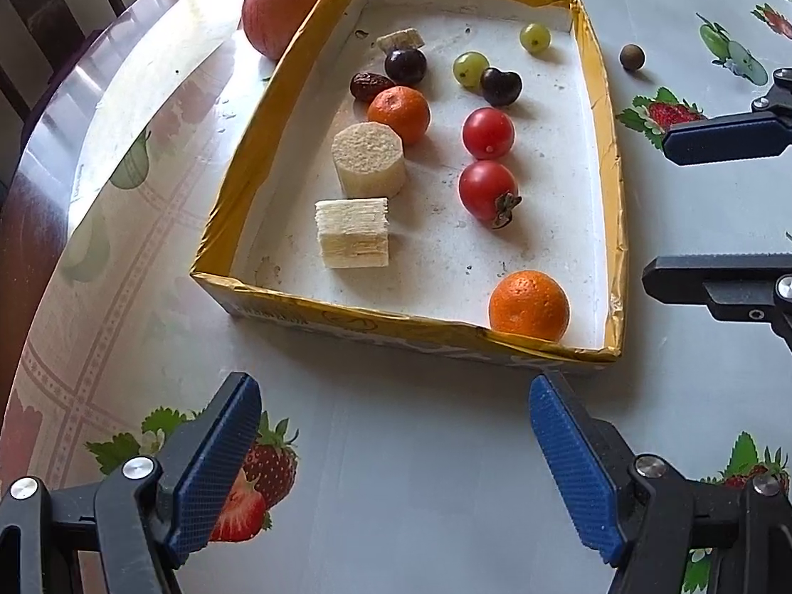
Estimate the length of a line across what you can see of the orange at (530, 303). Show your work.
Physical size ≈ 3.4 cm
Opposite edges: (490, 296), (569, 310)
Size in pixels = √((569 − 490)² + (310 − 296)²) = 80 px
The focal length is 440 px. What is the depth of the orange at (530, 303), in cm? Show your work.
Distance = focal length × physical size / size in pixels = 440 × 3.4 / 80 = 18.7 cm
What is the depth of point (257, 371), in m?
0.198
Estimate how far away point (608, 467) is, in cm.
7.2
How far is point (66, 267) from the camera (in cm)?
15.2
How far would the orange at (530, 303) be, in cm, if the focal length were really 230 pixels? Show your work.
Distance = focal length × physical size / size in pixels = 230 × 3.4 / 80 = 9.8 cm
